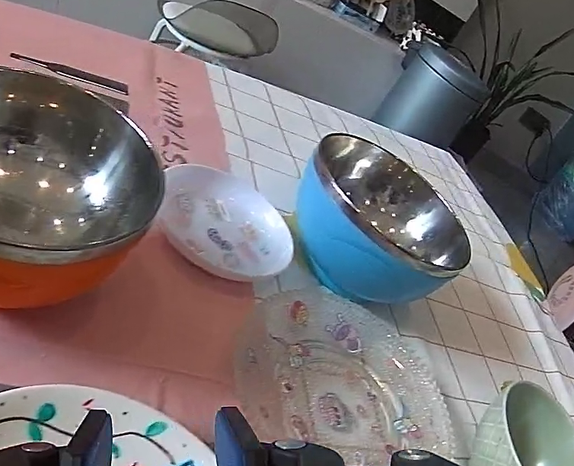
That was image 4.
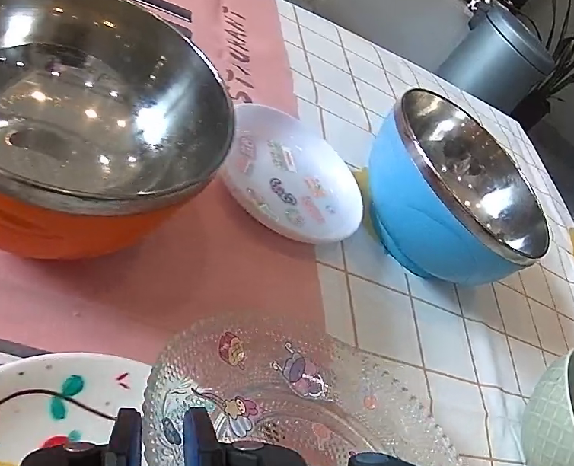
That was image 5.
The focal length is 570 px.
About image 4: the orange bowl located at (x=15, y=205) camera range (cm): 22.0
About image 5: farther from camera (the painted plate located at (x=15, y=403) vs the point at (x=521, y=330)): point at (x=521, y=330)
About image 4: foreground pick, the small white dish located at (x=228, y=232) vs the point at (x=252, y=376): point at (x=252, y=376)
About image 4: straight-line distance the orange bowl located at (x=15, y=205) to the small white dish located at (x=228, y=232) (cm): 14.7
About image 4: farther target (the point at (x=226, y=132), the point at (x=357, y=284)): point at (x=226, y=132)
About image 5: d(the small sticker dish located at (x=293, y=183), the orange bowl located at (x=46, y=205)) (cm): 18.1
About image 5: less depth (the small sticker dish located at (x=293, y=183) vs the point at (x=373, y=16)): small sticker dish located at (x=293, y=183)
